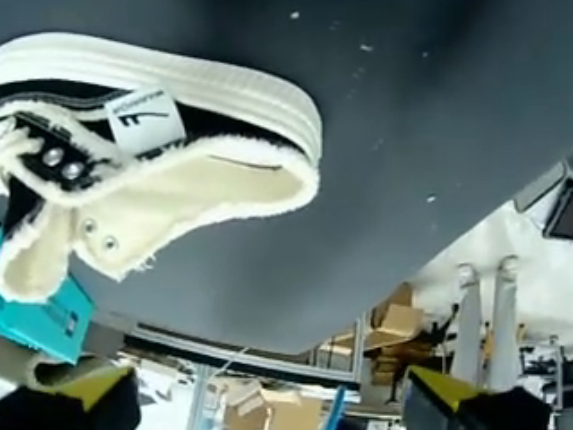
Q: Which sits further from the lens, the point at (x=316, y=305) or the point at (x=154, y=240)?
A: point at (x=316, y=305)
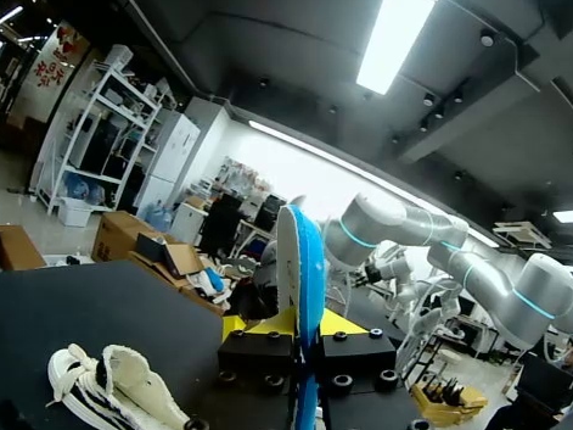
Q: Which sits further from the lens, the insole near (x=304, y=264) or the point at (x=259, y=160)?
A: point at (x=259, y=160)
